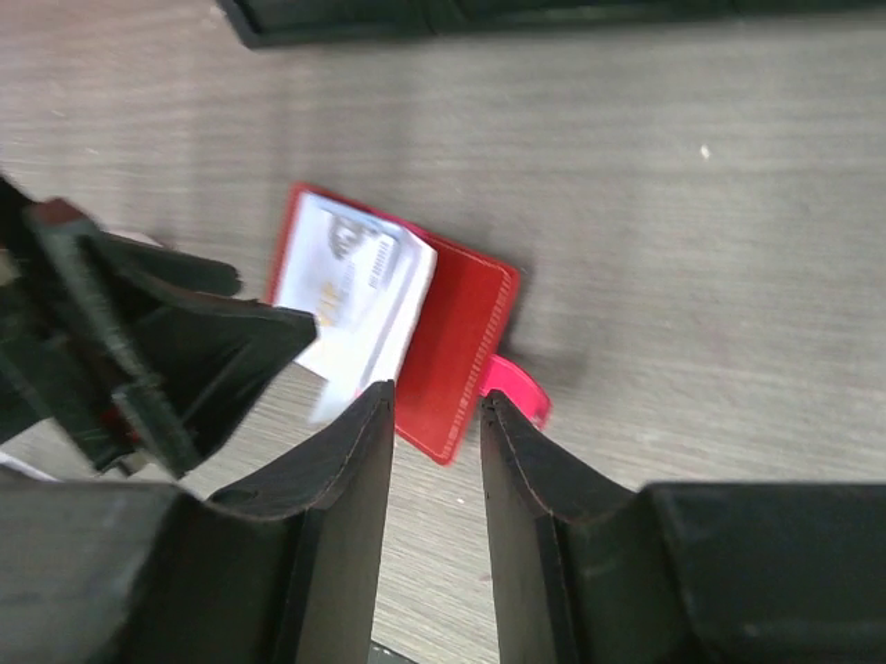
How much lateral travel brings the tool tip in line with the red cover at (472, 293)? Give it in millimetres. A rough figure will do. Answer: 16 mm right.
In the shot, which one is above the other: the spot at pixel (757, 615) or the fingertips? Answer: The fingertips.
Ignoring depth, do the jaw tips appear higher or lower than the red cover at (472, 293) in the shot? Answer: Lower.
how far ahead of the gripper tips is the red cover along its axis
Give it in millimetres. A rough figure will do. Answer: 99 mm.
